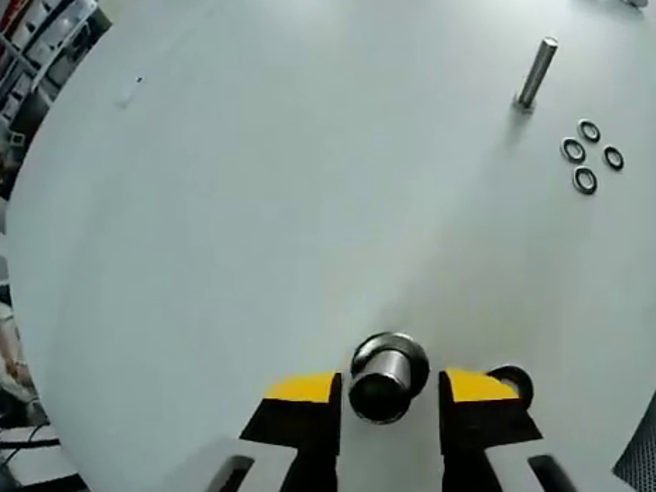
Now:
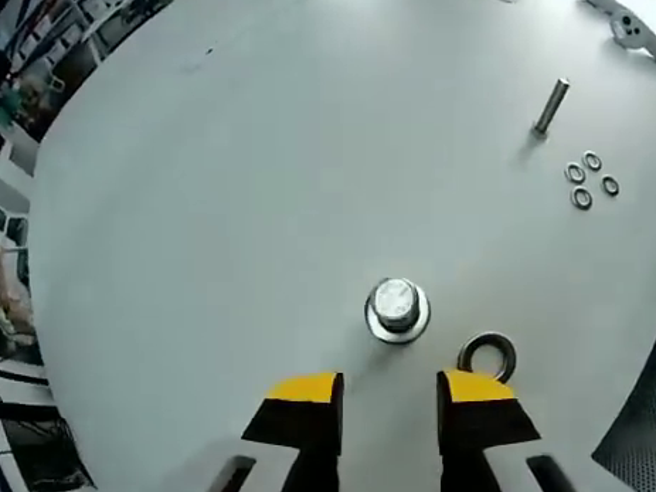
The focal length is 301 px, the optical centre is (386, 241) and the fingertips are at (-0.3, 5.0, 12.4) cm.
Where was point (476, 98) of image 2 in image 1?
[443, 75]
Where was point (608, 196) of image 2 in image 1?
[612, 170]
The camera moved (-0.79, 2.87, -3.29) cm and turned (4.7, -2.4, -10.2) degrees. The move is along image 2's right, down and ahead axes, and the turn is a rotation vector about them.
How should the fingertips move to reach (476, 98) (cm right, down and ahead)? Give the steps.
In image 1: (443, 75)
Lens distortion: large, but it mostly cancels out here
With the camera's turn undone = (443, 75) rotated by (-4.7, 2.4, 10.2) degrees = (479, 117)
Disparity in y = 117 − 98 = 19 px
Pixels from centre = 117 − 241 = -124 px
Depth = (focal length × move down − pixels from centre × move ahead) / disparity = (301 × 2.87 − (-124) × (-3.29)) / 19 = (863.87 − 407.96) / 19 = 455.91 / 19 = 24.0 cm
Right of the camera ≈ 8.1 cm
Down from the camera ≈ -12.8 cm
Offset = (right, down, depth) − fingertips = (8.1, -12.8, 24.0) − (-0.3, 5.0, 12.4) = (8.4, -17.8, 11.6) cm
Would the fingertips close on that exact spot? no
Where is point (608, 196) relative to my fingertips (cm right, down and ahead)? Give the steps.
In image 1: (612, 170)
Lens distortion: too large to triangulate
Estimated depth ≈ 19.6 cm
Right of the camera ≈ 18.3 cm
Down from the camera ≈ -3.7 cm
Offset = (right, down, depth) − fingertips = (18.3, -3.7, 19.6) − (-0.3, 5.0, 12.4) = (18.6, -8.7, 7.2) cm
Would the fingertips close on that exact spot? no
